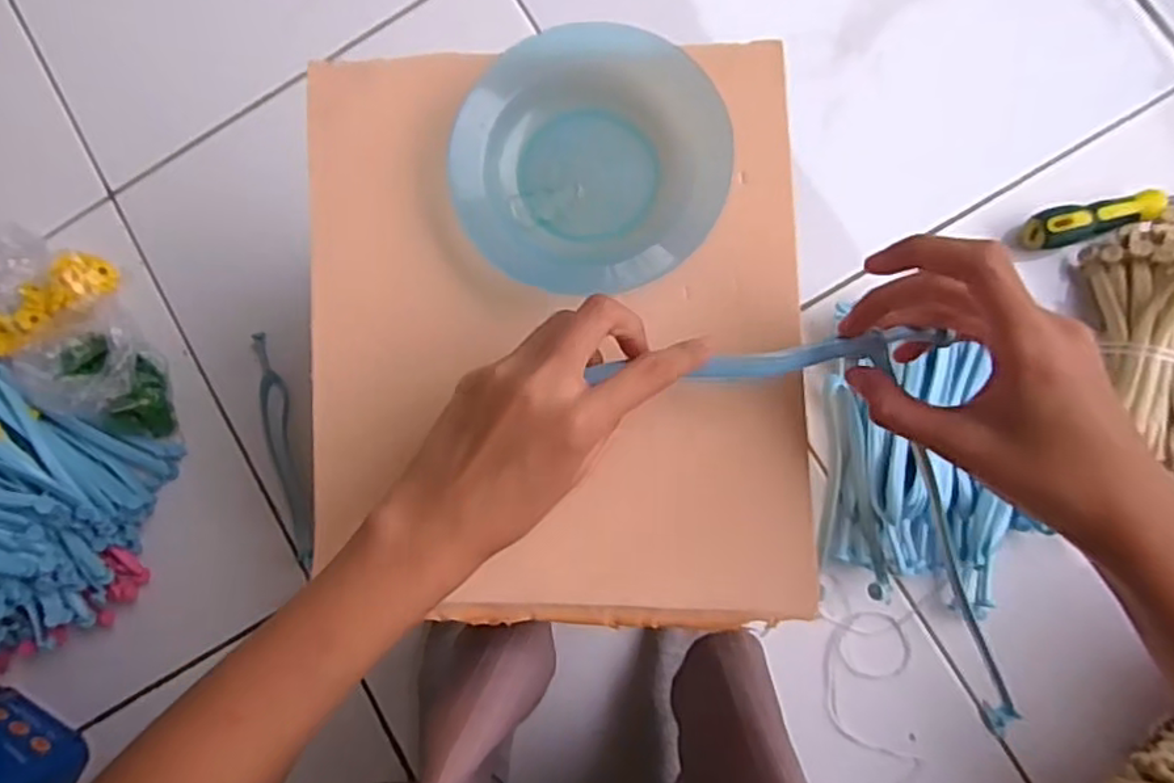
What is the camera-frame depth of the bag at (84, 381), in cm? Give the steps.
Opposite edges: (10, 365), (178, 427)
Real span across the line of sight ≈ 15.0 cm
Span in pixels = √((178 - 10)² + (427 - 365)²) = 179 px
Focal length ≈ 760 px
Distance from the camera = focal length · real span / span in pixels = 760 · 15.0 / 179 = 63.7 cm
